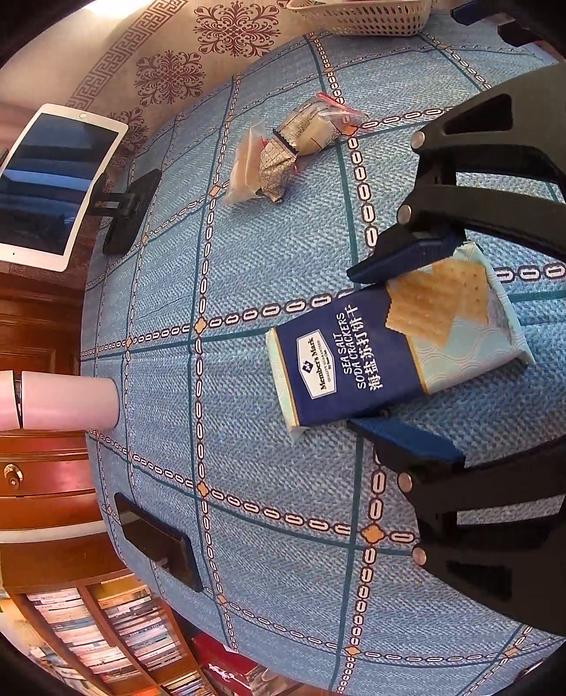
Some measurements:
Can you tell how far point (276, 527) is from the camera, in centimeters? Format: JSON {"result_cm": 14.2}
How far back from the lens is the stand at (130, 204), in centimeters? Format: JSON {"result_cm": 28.2}
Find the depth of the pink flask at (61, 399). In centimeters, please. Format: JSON {"result_cm": 20.9}
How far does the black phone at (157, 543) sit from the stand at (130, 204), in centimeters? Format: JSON {"result_cm": 42.0}
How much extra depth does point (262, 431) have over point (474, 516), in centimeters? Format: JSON {"result_cm": 6.9}
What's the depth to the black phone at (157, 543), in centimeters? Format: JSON {"result_cm": 20.6}
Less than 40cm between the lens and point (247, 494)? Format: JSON {"result": true}
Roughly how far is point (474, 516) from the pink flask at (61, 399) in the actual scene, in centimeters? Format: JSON {"result_cm": 35.3}
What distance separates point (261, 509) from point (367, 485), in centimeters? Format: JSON {"result_cm": 7.2}
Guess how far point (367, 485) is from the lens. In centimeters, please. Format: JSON {"result_cm": 11.7}
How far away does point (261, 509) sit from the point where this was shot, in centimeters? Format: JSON {"result_cm": 14.9}
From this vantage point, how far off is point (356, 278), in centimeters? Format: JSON {"result_cm": 10.8}
